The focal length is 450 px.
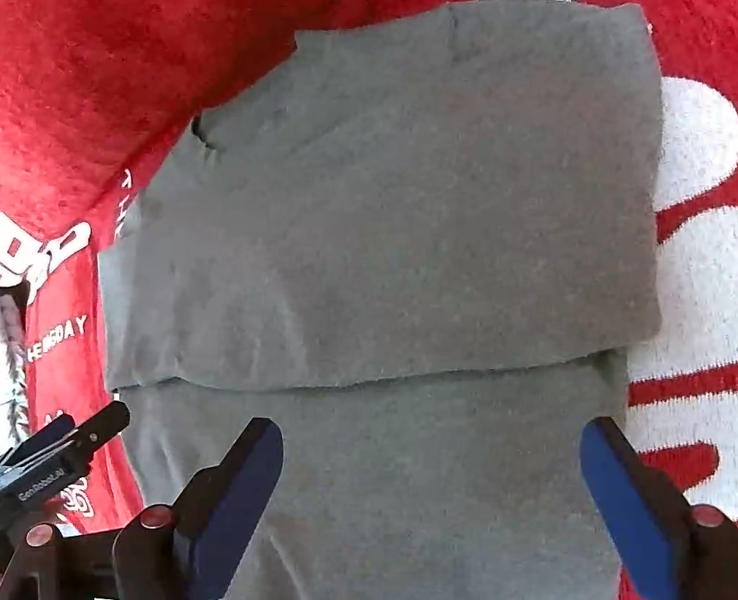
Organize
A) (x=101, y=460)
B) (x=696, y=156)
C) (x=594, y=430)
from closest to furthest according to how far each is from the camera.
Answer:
(x=594, y=430), (x=696, y=156), (x=101, y=460)

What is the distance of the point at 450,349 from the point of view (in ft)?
0.613

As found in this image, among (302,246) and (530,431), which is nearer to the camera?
(530,431)

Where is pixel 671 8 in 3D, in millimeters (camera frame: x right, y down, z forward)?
(135, -140, 141)

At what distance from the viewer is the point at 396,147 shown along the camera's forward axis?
0.224 meters

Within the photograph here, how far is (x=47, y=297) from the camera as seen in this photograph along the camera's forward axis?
0.628 metres

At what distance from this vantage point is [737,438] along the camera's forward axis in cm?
11.7

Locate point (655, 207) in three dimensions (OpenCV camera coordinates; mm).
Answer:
(109, -37, 146)

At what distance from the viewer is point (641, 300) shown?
0.475ft

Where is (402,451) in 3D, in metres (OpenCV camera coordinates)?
(0.014, 0.069, 0.198)

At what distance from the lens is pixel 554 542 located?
15.4cm

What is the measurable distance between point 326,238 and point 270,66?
0.158 meters

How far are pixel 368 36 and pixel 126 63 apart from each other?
17.9cm

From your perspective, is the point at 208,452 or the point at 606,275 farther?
the point at 208,452

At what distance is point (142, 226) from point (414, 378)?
30.8 cm

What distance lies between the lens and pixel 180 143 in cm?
35.0

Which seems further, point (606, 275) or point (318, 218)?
point (318, 218)

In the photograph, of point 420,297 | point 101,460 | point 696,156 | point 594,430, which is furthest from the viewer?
point 101,460

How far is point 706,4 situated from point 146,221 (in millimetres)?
435

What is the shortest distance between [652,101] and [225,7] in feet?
0.845

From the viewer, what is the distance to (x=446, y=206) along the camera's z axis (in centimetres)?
20.0

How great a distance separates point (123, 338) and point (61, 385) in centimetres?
34.6

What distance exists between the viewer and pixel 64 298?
0.584 metres
